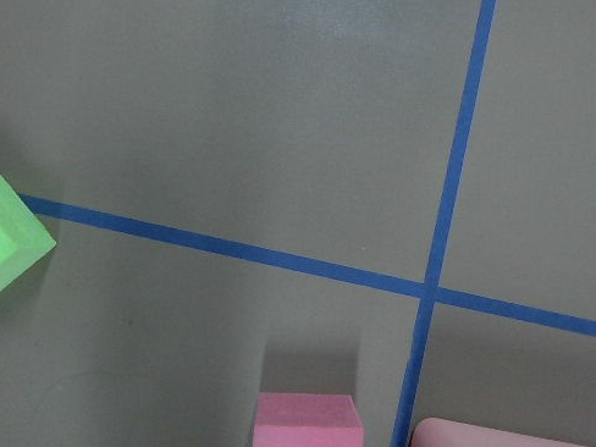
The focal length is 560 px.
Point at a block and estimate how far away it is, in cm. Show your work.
Position in the image: (296, 423)
Endpoints: (255, 423), (360, 423)
Size in pixels = 360 - 255 = 105 px
Actual size ≈ 5.8 cm
Distance = focal length * actual size / size in pixels = 560 * 5.8 / 105 = 30.9 cm
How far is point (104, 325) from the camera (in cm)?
36.1
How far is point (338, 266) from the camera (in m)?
0.37
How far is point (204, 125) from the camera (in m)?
0.38
